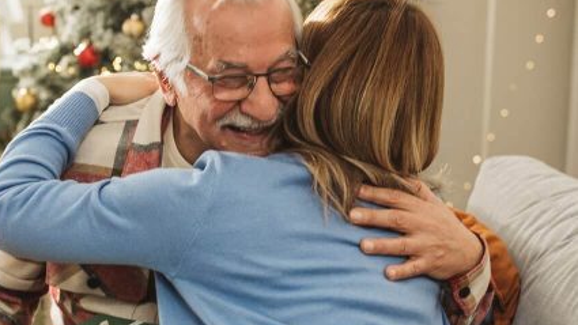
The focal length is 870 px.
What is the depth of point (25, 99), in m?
3.605
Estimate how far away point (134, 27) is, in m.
3.297
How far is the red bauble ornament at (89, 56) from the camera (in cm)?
343.2
